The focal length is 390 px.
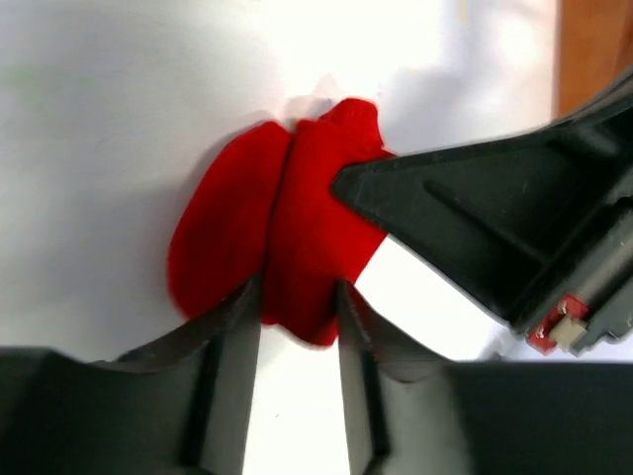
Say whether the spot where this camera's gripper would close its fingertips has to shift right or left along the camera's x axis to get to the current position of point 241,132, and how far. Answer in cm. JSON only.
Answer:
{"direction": "left", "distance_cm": 2.1}

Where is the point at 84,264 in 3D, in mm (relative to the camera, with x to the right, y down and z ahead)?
(-70, 7, 116)

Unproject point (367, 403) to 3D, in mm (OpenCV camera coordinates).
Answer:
(9, 28, 66)

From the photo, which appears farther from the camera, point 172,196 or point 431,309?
point 431,309

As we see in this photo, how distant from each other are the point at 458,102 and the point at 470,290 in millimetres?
163

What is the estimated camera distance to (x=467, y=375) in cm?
3.3

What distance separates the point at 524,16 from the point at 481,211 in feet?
0.770

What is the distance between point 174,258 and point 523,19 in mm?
307

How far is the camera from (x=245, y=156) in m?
0.136

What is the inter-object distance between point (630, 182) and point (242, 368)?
124 mm

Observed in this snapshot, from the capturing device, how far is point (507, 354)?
1.774ft

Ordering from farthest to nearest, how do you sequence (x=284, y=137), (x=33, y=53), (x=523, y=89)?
(x=523, y=89)
(x=284, y=137)
(x=33, y=53)

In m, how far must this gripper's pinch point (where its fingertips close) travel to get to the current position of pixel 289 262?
0.010

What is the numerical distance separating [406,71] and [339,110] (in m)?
0.075

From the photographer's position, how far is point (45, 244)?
10.7 cm

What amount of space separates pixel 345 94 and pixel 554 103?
329 millimetres

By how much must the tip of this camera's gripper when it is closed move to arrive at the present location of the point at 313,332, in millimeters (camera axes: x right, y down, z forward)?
(5, 19, 4)

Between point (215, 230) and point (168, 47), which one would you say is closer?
point (168, 47)

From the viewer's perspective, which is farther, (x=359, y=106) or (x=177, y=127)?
(x=359, y=106)

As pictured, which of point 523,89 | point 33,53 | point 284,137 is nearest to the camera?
point 33,53

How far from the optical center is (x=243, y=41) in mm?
131

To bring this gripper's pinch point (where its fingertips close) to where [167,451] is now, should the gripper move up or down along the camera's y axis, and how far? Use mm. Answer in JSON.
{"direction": "down", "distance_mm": 17}

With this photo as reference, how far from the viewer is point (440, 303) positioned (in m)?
0.338

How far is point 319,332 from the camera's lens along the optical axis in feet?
0.506

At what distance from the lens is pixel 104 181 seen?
113 mm

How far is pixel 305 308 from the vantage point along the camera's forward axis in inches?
5.98

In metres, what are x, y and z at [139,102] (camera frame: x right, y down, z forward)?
(-0.052, -0.041, 0.114)
